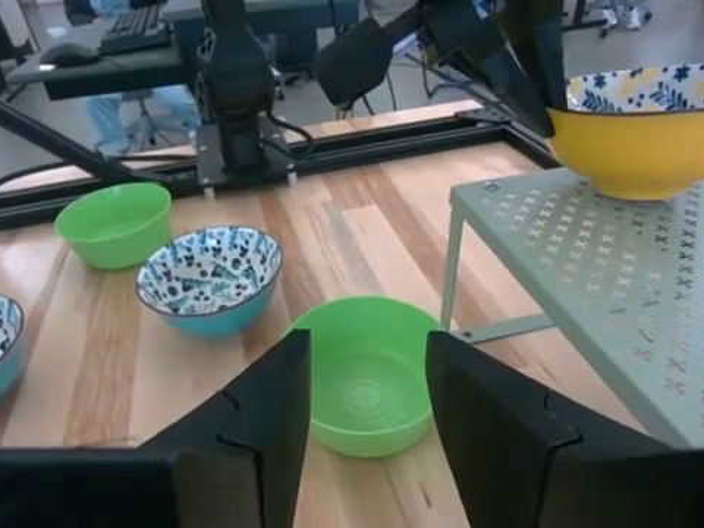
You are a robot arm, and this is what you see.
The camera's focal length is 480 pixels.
<question>Could you estimate how far the empty green bowl at [363, 373] is from the camera?
a) 0.240m b) 0.355m</question>
<answer>b</answer>
<question>How far back from the lens is the surface at [22, 288]?
a) 0.254m b) 0.462m</question>
<answer>b</answer>
<question>Tell which is farther away: the surface at [349, 319] or the surface at [390, 270].
a) the surface at [349, 319] b) the surface at [390, 270]</question>
<answer>b</answer>
<question>What's the as-the-crow-flies distance from the surface at [116, 57] to the empty green bowl at [363, 373]?
a) 1.000m b) 1.778m</question>
<answer>a</answer>
